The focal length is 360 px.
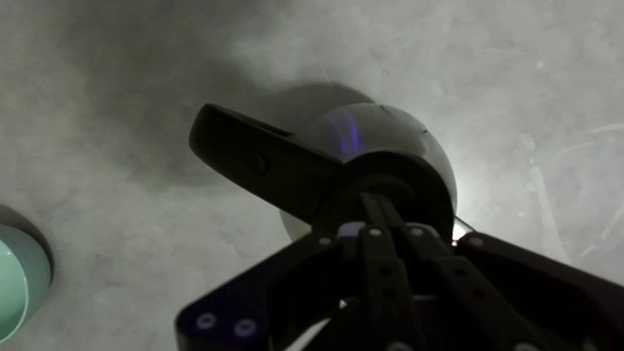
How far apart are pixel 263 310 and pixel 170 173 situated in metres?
0.394

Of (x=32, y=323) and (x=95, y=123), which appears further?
(x=32, y=323)

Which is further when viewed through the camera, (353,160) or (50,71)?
(50,71)

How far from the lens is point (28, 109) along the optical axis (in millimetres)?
448

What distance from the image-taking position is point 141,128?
0.441 meters

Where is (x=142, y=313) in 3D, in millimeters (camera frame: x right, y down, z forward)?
(-226, 181, 474)

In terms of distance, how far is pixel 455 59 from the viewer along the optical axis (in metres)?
0.407

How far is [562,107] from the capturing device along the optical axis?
0.407m

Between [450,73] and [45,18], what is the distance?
19.12 inches

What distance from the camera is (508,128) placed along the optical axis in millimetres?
413

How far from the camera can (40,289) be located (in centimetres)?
43.7

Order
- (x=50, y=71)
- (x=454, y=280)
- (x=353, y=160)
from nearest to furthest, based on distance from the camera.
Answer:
(x=454, y=280) < (x=353, y=160) < (x=50, y=71)

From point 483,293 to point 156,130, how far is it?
0.431m

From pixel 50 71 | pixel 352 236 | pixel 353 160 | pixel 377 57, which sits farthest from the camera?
pixel 50 71

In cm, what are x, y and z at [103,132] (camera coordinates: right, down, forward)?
(-26.1, -5.5, 44.5)

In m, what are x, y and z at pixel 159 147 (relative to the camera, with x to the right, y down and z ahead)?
(-0.190, -0.037, 0.443)

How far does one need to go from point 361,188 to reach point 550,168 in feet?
1.113

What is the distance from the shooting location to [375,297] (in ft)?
0.285

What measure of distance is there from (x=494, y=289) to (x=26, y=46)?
0.559m

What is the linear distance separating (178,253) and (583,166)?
1.640 feet

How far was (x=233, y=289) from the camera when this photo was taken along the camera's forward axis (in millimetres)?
96

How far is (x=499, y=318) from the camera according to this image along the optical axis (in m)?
0.078

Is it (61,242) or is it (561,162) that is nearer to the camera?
(561,162)
